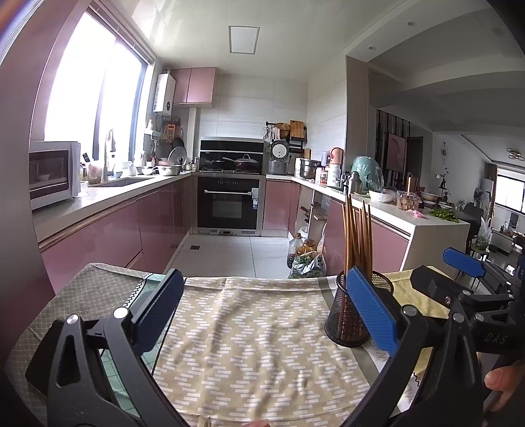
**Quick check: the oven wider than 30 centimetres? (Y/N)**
Y

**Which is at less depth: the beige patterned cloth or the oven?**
The beige patterned cloth

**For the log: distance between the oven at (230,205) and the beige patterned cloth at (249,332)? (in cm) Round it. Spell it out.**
Two hundred twenty-five centimetres

